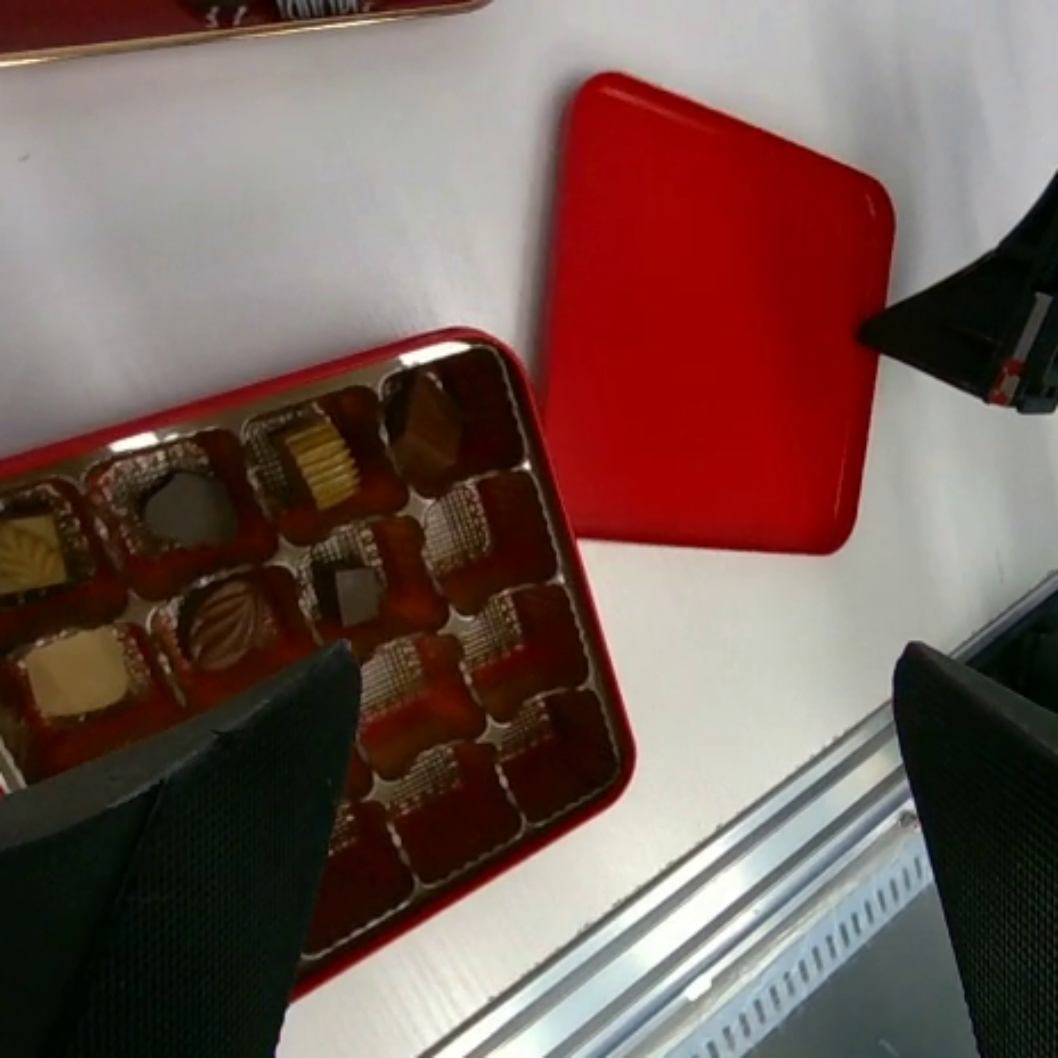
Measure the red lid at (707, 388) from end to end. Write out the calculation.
Real size ~ 18.9 cm
Endpoints: (691, 544), (736, 118)
Size in pixels = sqrt((736 - 691)**2 + (544 - 118)**2) = 428 px
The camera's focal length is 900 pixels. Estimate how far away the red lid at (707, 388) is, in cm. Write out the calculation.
Distance = focal length * real size / size in pixels = 900 * 18.9 / 428 = 39.7 cm
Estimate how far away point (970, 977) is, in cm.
11.4
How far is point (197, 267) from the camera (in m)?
0.288
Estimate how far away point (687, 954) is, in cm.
44.8
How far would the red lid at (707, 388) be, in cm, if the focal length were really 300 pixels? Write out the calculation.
Distance = focal length * real size / size in pixels = 300 * 18.9 / 428 = 13.2 cm
